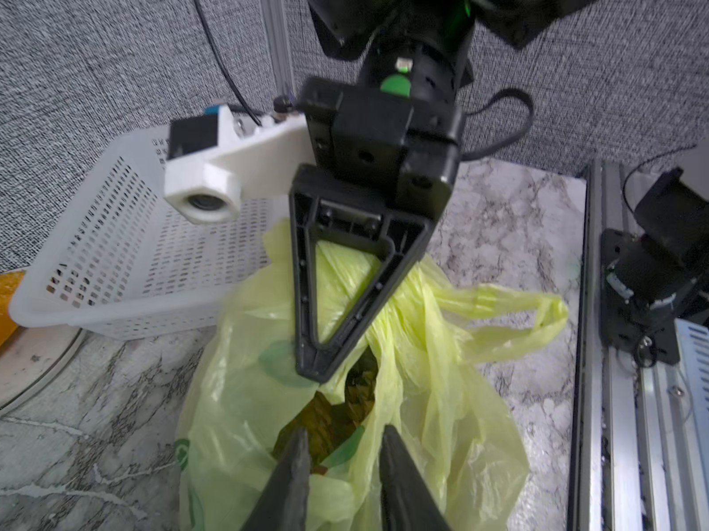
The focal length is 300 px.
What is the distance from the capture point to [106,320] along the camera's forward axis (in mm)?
249

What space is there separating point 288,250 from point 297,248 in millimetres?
19

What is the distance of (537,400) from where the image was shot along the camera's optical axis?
316mm

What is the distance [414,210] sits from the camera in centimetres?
12.2

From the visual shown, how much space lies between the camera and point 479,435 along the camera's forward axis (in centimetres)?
15.7

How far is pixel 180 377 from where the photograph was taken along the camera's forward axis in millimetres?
311

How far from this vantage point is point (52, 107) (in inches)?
15.42

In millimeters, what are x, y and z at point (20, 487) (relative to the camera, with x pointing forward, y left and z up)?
(244, 298, -185)

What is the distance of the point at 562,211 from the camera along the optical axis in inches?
19.88

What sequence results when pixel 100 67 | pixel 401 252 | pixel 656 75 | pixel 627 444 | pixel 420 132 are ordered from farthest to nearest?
1. pixel 656 75
2. pixel 100 67
3. pixel 627 444
4. pixel 401 252
5. pixel 420 132

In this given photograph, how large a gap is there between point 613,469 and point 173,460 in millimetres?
404

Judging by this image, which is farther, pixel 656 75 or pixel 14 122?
pixel 656 75

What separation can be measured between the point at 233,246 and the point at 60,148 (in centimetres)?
28.6

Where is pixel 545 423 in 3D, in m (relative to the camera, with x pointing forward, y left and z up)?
(0.302, -0.188, -0.147)

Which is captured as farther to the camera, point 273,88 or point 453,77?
point 273,88

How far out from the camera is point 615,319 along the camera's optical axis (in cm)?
36.7

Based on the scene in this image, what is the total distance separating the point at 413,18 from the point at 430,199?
0.09 metres

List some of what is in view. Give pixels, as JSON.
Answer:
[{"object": "pineapple", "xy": [336, 413]}]
